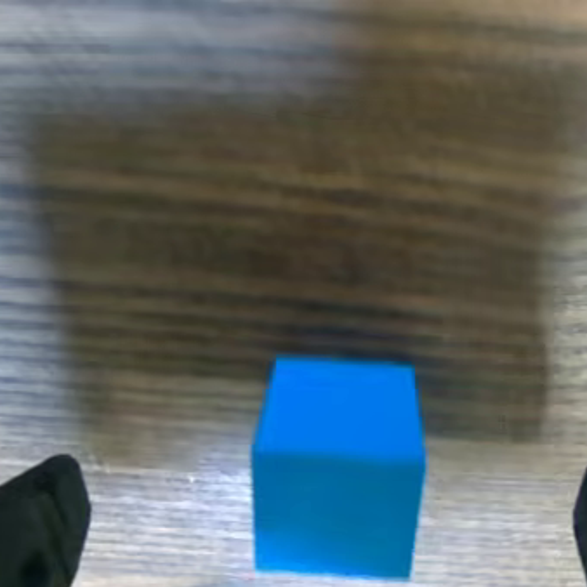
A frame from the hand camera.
What's the real length of the blue cube at (339, 464), longest dimension?
roughly 3.6 centimeters
How wide is the blue cube at (339, 464) from the gripper's point of view?
roughly 2.6 centimeters
